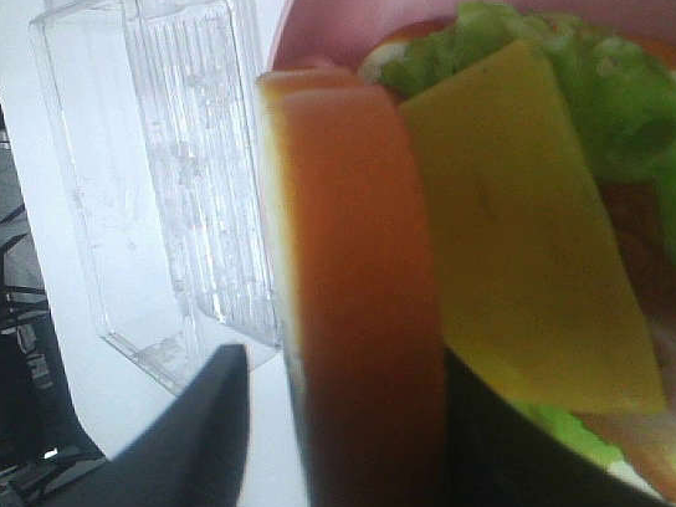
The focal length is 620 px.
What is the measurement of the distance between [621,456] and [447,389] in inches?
2.91

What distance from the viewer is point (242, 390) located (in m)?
0.12

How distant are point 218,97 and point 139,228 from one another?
13.7cm

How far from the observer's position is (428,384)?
8.6 cm

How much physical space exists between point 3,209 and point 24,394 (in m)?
1.95

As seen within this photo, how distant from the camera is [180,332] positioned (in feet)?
1.18

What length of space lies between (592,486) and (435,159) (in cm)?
9.4

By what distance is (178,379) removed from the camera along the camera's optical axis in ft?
1.01

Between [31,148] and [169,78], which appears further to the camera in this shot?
[31,148]

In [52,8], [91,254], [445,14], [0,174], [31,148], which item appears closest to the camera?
[445,14]

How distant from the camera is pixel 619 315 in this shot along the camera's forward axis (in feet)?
0.42

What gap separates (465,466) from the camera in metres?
0.09

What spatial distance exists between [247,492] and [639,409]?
12.32 inches

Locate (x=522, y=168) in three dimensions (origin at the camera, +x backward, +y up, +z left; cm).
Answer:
(-13.5, 1.8, -4.0)

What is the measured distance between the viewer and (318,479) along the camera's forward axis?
0.09m

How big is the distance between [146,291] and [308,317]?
0.34 meters

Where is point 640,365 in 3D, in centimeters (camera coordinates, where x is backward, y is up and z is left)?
(-12.7, -2.2, -6.0)

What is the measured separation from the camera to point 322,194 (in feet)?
0.27

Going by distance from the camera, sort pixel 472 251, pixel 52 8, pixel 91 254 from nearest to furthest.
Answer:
pixel 472 251 → pixel 52 8 → pixel 91 254

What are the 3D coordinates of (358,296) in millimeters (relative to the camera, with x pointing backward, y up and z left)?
(-82, -6, -3)

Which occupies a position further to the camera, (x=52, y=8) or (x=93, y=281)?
(x=93, y=281)

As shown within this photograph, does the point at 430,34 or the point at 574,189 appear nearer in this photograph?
the point at 574,189

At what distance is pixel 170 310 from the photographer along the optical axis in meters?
0.40
